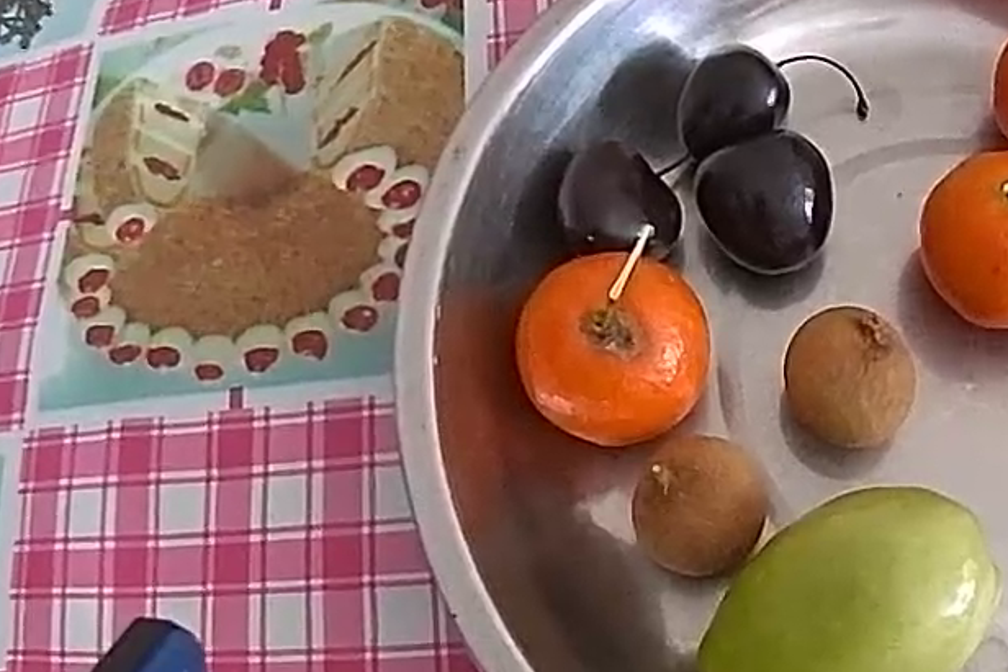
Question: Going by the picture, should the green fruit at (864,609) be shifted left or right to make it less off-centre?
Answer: left

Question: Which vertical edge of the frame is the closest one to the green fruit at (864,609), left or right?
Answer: right

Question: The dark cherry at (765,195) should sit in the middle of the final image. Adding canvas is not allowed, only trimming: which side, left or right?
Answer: left

